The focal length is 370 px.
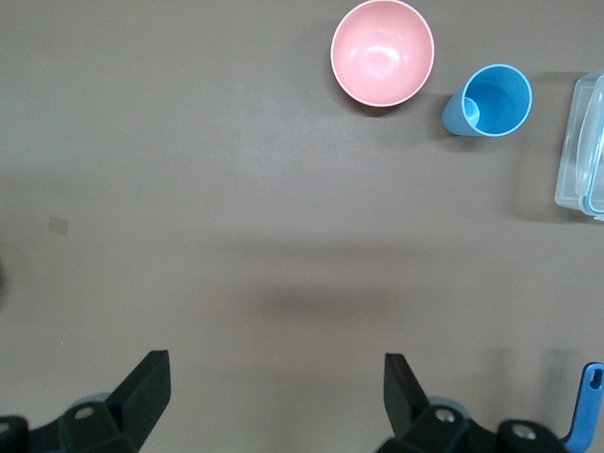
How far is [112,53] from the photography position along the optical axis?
53.5cm

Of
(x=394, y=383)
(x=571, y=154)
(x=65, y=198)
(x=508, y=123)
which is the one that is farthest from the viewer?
(x=65, y=198)

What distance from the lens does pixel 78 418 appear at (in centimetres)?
10.2

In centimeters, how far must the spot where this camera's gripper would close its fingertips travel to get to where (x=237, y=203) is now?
41.8

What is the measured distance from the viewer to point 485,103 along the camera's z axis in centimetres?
51.5

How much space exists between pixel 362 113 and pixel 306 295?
0.291m

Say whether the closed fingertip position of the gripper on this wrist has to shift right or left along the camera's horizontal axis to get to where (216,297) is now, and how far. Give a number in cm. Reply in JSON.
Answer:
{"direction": "left", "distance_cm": 12.8}

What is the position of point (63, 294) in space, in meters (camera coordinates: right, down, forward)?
(-0.388, 0.108, 0.584)

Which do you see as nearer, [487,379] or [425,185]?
[425,185]

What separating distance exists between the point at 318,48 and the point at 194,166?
0.253m

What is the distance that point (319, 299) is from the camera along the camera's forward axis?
57.7 cm

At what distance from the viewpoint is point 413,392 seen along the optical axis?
118 mm

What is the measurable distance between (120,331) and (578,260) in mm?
735

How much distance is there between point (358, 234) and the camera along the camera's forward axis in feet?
1.848

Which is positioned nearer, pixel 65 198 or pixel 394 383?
pixel 394 383

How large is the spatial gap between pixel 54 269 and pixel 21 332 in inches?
4.92

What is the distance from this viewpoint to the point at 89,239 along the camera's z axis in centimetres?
57.1

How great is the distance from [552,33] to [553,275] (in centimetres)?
35.8

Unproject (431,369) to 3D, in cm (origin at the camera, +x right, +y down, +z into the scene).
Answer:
(20.7, 23.0, 58.9)

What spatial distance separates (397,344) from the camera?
585mm

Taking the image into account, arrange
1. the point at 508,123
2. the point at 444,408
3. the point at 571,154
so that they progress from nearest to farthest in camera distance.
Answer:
1. the point at 444,408
2. the point at 508,123
3. the point at 571,154

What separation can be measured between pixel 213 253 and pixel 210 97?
0.235 meters

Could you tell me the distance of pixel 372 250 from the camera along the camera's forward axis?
1.857 ft

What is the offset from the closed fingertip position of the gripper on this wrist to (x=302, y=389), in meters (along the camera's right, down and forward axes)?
(0.008, 0.205, 0.434)

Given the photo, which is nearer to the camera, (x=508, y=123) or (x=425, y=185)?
(x=508, y=123)

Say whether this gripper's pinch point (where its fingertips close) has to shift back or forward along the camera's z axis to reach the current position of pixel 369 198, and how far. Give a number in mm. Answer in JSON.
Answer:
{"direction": "forward", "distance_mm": 392}

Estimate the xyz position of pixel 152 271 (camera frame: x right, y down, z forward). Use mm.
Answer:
(-240, 69, 576)
